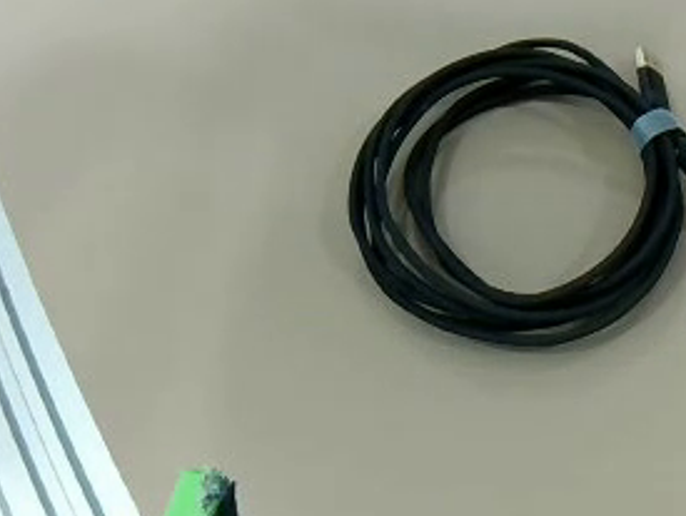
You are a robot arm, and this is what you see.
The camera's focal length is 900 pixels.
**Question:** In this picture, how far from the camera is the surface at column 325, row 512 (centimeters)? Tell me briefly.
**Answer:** It's roughly 34.1 centimetres from the lens.

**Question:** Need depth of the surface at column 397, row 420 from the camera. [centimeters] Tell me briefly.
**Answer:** The surface at column 397, row 420 sits about 34.8 centimetres away.

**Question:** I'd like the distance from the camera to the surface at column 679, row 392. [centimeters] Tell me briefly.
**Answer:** The camera is 32.3 centimetres from the surface at column 679, row 392.

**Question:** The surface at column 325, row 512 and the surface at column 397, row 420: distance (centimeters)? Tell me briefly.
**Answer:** Straight line: 4.6 centimetres.

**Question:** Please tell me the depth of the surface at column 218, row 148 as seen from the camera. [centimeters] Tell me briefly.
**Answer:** It's 42.6 centimetres away.

